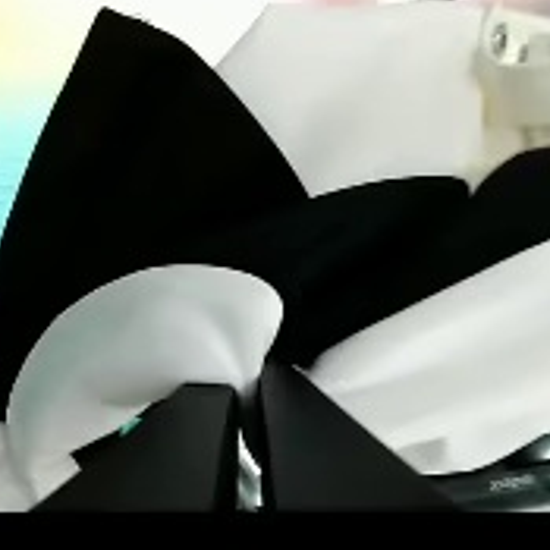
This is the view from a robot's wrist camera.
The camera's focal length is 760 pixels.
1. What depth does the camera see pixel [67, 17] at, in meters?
0.231 m
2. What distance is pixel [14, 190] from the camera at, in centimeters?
24.3 cm
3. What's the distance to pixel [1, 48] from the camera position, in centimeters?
22.6 cm
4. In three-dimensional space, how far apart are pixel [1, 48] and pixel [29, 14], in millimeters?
14 mm
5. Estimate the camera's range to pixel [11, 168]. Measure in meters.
0.240 m
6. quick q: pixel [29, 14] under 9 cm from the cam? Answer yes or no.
no
